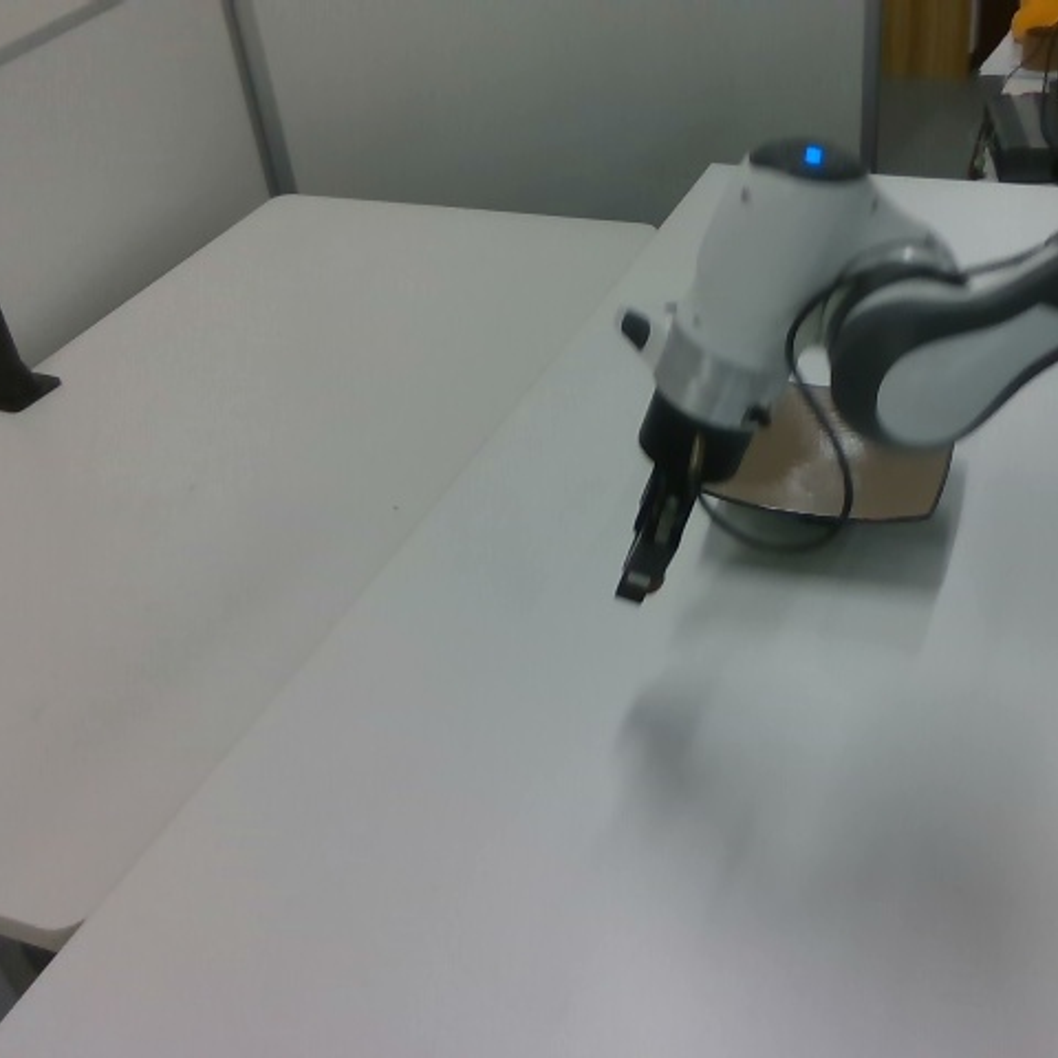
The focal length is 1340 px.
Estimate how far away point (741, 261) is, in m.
0.812
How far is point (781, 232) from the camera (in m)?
0.796
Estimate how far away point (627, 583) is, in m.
0.982
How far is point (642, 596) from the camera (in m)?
0.996
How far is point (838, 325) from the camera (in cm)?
81.2
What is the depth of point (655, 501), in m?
0.924
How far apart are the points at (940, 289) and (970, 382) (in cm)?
5.8
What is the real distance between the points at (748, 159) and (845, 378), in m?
0.146
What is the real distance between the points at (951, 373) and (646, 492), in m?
0.259
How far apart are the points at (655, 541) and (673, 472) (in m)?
0.048
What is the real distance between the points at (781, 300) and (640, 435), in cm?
15.6
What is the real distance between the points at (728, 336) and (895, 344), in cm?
12.2
